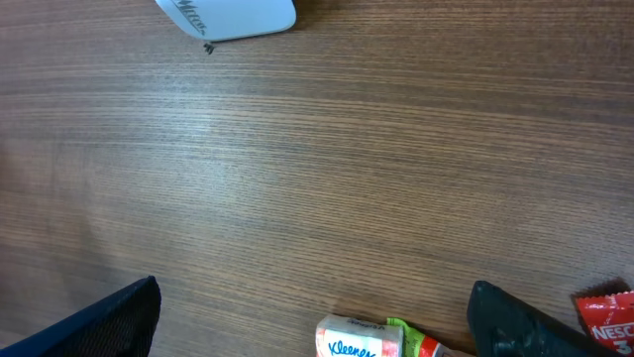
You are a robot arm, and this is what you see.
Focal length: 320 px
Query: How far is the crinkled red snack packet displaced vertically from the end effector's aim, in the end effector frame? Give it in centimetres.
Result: 7.5 down
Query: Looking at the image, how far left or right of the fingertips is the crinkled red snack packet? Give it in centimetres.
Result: 16.8 to the right
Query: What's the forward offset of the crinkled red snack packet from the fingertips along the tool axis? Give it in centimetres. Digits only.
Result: 6.4
